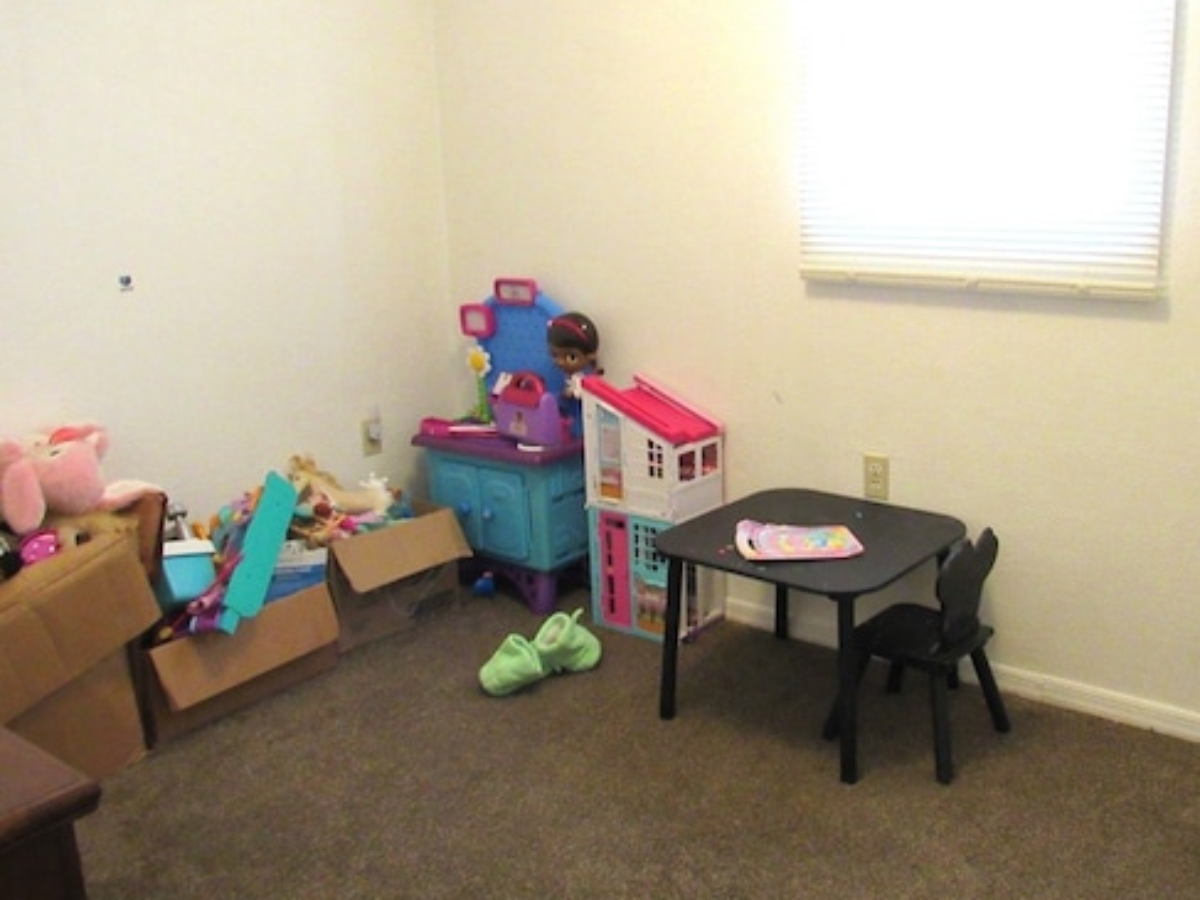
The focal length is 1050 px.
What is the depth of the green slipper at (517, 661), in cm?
250.2
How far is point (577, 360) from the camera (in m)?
2.927
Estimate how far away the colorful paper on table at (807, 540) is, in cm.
227.3
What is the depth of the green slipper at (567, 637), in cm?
260.5
